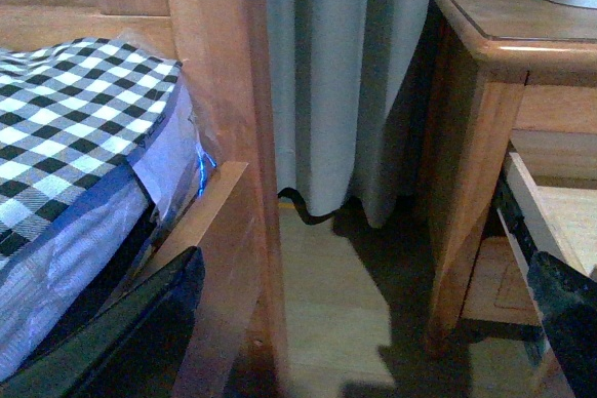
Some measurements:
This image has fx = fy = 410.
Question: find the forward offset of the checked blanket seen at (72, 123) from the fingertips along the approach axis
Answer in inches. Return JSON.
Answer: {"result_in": 5.3}

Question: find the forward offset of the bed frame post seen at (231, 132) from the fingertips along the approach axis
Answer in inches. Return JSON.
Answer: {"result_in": 9.7}

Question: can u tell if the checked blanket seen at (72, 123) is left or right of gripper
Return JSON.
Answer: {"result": "left"}

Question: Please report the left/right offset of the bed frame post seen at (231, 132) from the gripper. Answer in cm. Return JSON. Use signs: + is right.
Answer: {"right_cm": -9.1}

